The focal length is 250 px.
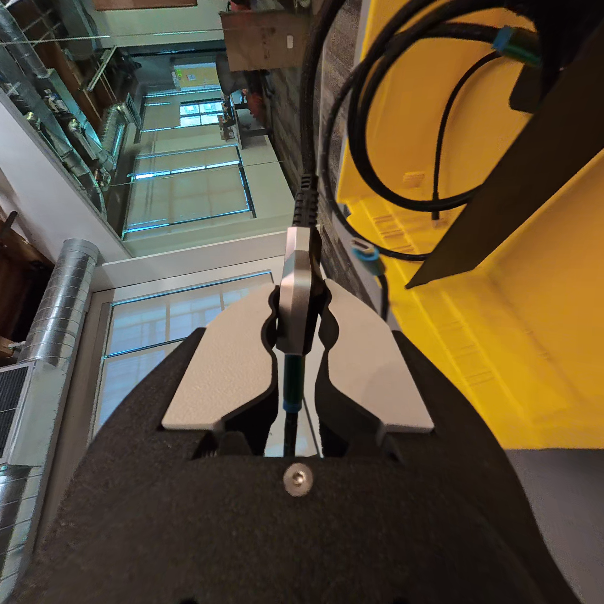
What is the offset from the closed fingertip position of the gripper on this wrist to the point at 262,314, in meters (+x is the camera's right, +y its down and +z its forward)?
(-0.014, 0.014, -0.043)

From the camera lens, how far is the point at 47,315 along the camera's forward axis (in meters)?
2.204

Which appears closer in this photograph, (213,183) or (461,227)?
(461,227)

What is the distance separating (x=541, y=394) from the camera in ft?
0.646

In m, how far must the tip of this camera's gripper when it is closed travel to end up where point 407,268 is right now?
0.161

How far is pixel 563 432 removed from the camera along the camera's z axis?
16.7cm

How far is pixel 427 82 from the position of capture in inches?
8.52

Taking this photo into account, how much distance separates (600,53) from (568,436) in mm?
201

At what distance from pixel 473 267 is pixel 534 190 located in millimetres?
93

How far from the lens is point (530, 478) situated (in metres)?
0.255

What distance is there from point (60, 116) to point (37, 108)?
66.3 centimetres

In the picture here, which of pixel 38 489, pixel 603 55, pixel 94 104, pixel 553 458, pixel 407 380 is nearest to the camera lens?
pixel 407 380

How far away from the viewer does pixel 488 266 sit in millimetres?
245

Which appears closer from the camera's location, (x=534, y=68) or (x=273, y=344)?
(x=273, y=344)

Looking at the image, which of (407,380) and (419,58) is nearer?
(407,380)

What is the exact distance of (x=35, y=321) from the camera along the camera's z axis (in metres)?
2.170

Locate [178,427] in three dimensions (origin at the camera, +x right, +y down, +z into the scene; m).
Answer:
(-0.030, 0.030, 0.062)

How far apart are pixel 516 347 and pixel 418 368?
19.9 centimetres

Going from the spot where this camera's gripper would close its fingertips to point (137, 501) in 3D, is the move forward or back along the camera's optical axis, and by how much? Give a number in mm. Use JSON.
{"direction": "back", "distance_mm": 98}

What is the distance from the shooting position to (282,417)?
8.209 feet

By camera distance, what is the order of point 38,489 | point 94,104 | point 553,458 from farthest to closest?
point 94,104, point 38,489, point 553,458

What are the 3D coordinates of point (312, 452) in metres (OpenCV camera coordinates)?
(0.100, 1.389, 2.333)

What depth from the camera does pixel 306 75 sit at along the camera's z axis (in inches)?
4.65

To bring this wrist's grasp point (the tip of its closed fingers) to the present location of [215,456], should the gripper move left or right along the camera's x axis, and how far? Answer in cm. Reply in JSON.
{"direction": "left", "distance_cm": 1.8}

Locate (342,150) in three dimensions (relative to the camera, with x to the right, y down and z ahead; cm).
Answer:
(5.1, -19.1, 31.9)

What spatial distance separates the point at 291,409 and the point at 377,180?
0.185 meters

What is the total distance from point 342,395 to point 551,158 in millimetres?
185
